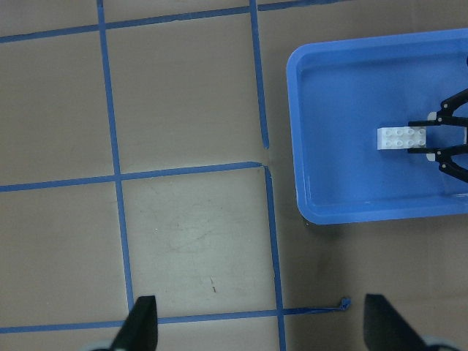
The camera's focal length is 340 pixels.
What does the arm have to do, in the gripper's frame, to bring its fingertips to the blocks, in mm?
right 229, up 77, forward 354
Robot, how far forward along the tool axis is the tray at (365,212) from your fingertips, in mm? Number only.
337
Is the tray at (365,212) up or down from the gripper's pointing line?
down
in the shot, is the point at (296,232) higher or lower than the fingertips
higher
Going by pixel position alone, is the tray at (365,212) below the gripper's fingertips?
no
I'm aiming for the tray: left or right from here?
right
